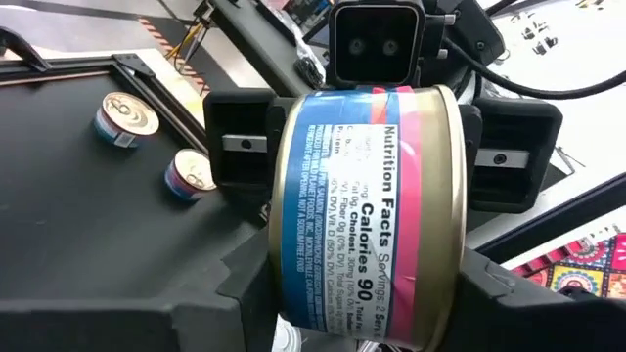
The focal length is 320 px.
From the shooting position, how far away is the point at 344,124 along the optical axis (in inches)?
3.29

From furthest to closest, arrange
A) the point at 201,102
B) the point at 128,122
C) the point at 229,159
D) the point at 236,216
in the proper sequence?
the point at 201,102
the point at 236,216
the point at 128,122
the point at 229,159

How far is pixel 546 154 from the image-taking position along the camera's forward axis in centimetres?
16.1

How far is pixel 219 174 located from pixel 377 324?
13.2 centimetres

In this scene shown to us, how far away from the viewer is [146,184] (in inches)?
19.60

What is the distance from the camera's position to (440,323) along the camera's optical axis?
0.247 ft

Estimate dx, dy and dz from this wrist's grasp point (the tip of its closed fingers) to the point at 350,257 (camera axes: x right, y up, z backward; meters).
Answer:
(-0.002, 0.001, 0.035)

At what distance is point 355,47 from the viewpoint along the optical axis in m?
0.17

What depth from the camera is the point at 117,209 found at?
1.437 ft

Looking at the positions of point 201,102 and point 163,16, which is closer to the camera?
point 201,102

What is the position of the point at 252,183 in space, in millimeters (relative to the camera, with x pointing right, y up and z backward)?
(-37, -3, -188)

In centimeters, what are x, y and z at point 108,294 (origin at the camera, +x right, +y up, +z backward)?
(-24.4, -13.6, -36.9)

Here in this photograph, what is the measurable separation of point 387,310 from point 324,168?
0.124 ft

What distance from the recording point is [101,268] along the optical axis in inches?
14.96

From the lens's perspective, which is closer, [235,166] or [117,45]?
[235,166]

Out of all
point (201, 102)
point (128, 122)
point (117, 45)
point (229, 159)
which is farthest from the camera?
point (117, 45)

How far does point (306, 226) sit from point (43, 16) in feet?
7.42

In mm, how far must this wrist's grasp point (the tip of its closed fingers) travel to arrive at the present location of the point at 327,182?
38

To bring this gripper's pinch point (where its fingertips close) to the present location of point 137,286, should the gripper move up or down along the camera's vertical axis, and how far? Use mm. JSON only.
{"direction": "down", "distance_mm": 118}

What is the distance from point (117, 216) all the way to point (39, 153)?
123 mm

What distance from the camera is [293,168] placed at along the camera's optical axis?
0.08 meters

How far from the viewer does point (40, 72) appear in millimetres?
462

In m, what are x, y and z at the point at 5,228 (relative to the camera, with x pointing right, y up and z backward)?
(-0.331, -0.053, -0.335)

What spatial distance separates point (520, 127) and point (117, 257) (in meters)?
0.45

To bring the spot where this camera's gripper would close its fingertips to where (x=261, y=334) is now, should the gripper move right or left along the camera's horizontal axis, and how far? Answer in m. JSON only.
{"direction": "left", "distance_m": 0.023}

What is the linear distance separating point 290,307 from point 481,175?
13.8 cm

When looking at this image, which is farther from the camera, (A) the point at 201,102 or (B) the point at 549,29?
(B) the point at 549,29
